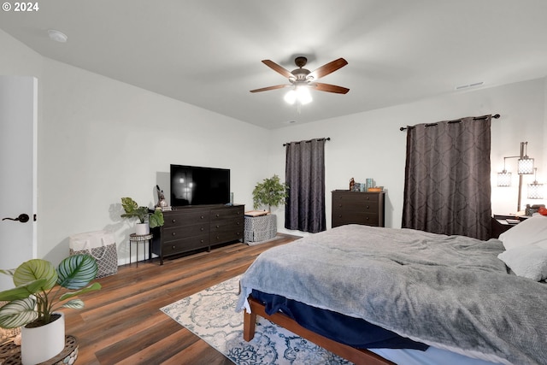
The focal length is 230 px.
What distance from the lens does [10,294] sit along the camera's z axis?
89 centimetres

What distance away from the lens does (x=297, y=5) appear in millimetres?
1804

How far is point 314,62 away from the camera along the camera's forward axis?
104 inches

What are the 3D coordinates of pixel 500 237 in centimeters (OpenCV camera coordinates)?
(216, 52, 216)

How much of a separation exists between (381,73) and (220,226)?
350cm

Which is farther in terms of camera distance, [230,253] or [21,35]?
[230,253]

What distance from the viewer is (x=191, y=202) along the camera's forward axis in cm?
394

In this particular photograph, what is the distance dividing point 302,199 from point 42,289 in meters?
4.58

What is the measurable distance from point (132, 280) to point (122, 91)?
2.68 m

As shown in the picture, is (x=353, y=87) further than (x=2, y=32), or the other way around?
(x=353, y=87)

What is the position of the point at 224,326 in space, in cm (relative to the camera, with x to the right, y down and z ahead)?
(-42, 124, 196)

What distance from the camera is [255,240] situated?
4691 millimetres

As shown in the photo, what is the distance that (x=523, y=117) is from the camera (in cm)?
315

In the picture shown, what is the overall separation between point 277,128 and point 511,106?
423cm

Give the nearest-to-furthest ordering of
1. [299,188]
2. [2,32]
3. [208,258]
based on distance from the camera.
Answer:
[2,32], [208,258], [299,188]

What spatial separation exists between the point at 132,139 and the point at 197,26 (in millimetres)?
2159

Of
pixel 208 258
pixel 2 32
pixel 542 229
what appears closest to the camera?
pixel 542 229

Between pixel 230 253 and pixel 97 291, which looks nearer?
pixel 97 291

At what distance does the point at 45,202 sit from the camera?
272 cm

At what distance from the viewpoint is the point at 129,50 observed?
8.13ft

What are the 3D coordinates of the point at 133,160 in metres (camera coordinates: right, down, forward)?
(-2.16, -0.34, 3.49)

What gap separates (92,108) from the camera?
3088 millimetres

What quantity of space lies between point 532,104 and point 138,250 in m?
6.03
